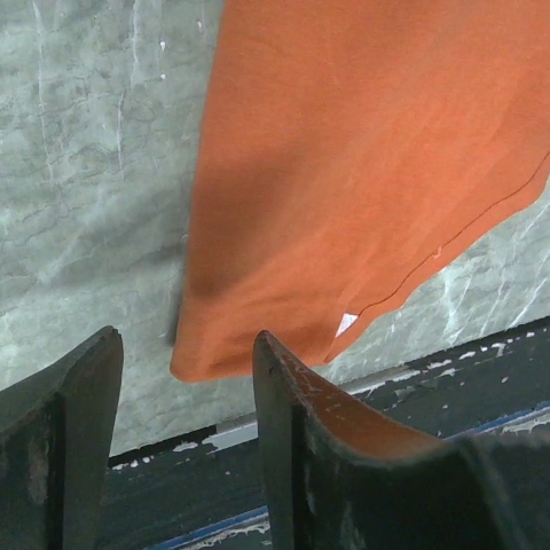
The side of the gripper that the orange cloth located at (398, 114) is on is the right.
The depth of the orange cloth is 7 inches.
